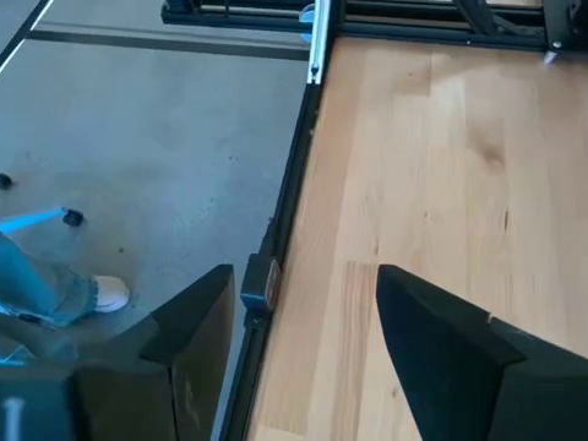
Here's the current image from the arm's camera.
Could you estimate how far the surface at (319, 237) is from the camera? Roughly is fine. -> I'd say 46 cm.
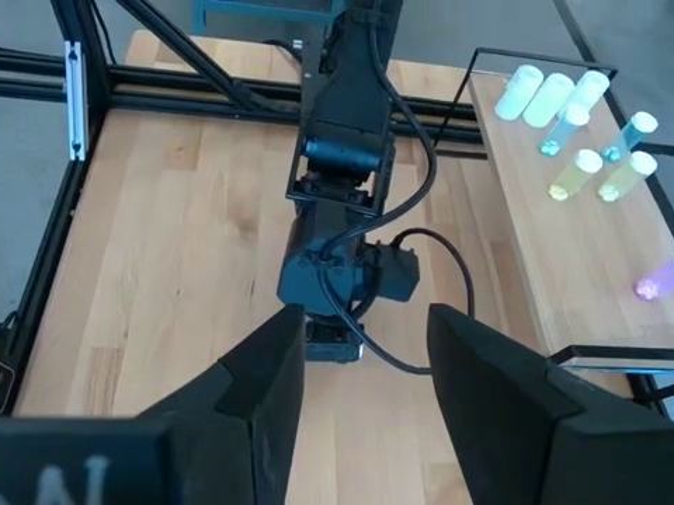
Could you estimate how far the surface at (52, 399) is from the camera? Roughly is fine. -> I'd say 45 cm.
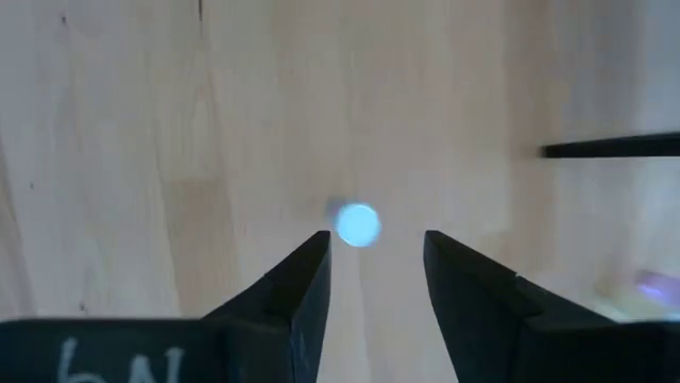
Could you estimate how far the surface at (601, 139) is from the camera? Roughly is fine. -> I'd say 31 cm.
